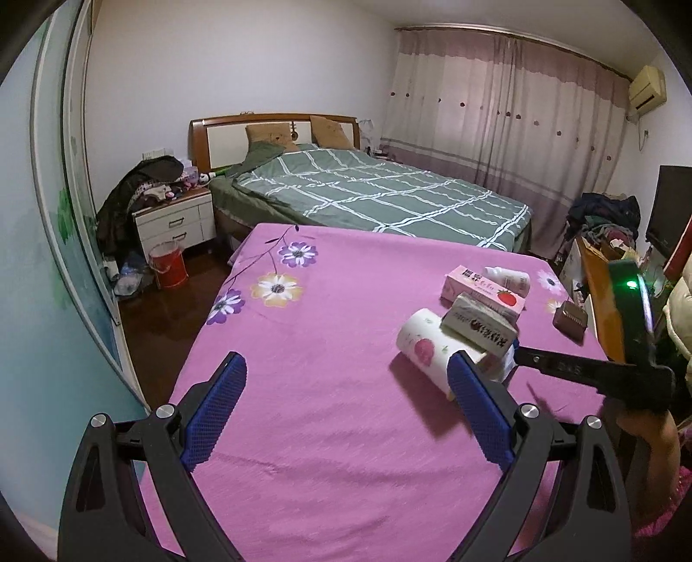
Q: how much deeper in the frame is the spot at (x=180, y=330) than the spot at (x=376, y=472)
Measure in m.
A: about 1.06 m
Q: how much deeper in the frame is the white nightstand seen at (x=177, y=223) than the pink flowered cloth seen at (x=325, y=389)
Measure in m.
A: about 1.30 m
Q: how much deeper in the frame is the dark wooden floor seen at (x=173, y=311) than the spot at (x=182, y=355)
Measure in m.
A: about 0.23 m
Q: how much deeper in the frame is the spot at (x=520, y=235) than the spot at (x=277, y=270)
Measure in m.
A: about 0.93 m
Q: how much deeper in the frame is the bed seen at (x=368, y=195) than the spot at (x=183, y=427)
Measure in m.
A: about 1.38 m
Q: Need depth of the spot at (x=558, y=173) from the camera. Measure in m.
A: about 1.97 m
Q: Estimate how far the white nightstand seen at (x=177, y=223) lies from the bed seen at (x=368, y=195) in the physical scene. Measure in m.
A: about 1.28 m
